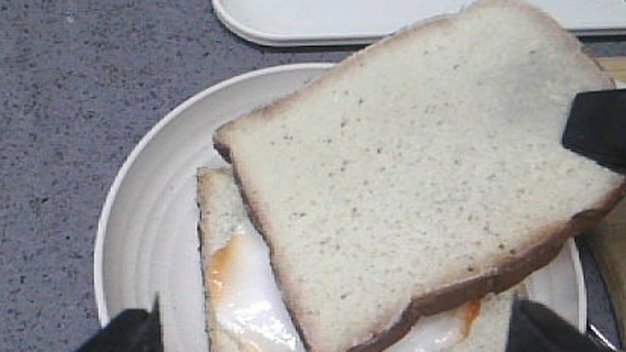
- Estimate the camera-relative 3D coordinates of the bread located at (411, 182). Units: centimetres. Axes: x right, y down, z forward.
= (2.8, 0.1, 26.0)
